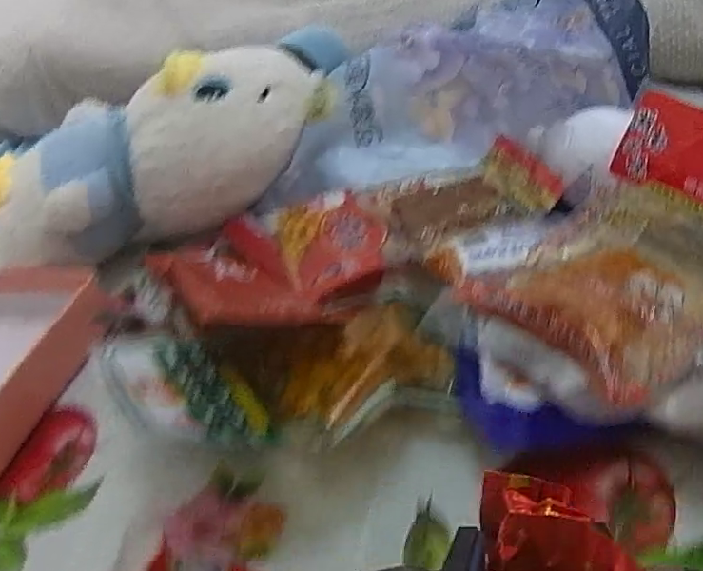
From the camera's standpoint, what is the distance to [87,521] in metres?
0.282

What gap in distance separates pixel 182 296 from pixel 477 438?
0.142m

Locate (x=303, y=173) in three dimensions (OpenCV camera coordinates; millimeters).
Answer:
(-30, -66, 418)

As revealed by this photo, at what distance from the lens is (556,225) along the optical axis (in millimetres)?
326

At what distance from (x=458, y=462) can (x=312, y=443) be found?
64 mm

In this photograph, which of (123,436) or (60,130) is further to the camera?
(60,130)

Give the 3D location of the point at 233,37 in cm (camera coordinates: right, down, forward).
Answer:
(-10.9, -21.3, 58.1)

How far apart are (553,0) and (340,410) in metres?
0.283

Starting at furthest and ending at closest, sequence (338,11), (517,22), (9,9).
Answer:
(9,9) → (338,11) → (517,22)

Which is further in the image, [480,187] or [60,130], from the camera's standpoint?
[60,130]

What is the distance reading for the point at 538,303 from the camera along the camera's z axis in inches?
10.56

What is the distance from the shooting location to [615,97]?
0.359m

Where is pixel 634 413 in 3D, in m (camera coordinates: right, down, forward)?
(0.096, 0.043, 0.225)

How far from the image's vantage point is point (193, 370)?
0.278m

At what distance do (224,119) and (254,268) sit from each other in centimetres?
9.2

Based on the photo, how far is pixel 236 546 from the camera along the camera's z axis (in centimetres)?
25.2

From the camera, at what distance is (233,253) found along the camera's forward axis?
407mm

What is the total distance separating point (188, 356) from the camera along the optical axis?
0.287 meters

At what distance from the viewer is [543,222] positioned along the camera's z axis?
1.086ft

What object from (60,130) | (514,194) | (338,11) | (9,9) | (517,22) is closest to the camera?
(514,194)

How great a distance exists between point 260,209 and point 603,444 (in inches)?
10.04

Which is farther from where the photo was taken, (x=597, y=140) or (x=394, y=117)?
(x=394, y=117)

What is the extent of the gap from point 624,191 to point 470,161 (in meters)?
0.113
